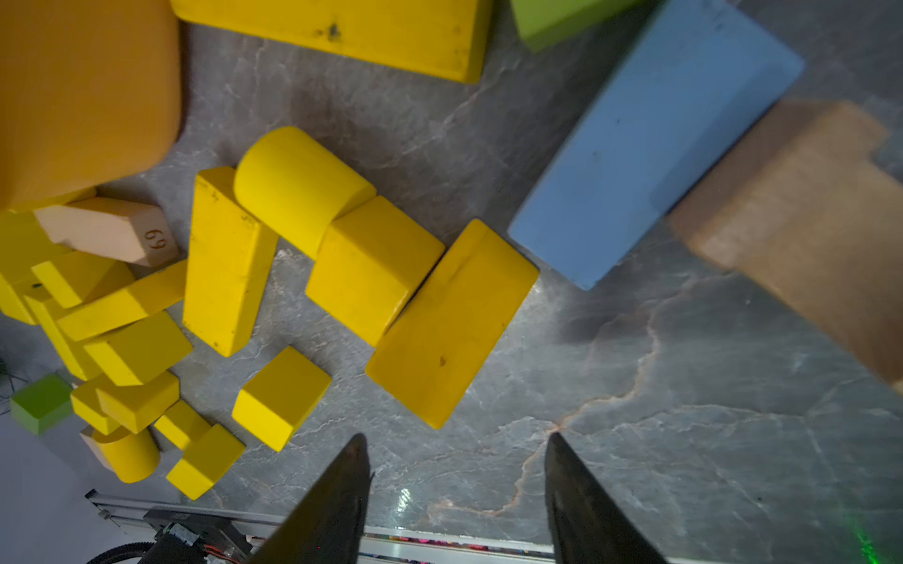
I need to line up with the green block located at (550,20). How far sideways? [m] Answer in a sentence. My estimate is 0.017 meters to the right.
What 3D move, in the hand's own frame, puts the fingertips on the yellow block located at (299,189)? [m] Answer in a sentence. It's 0.046 meters to the left, 0.067 meters up and 0.030 meters forward.
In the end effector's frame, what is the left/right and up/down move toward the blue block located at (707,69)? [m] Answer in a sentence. Aligning the claw with the blue block located at (707,69) in the gripper's own frame takes 0.050 meters to the right and 0.094 meters up.
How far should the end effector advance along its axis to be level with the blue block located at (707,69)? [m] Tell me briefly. Roughly 0.012 meters ahead of the tips.
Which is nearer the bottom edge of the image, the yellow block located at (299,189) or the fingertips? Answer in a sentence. The fingertips are nearer the bottom of the image than the yellow block located at (299,189).
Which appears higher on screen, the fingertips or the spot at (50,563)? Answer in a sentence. In the camera image, the fingertips appear higher than the spot at (50,563).
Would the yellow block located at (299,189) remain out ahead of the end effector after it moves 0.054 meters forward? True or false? False
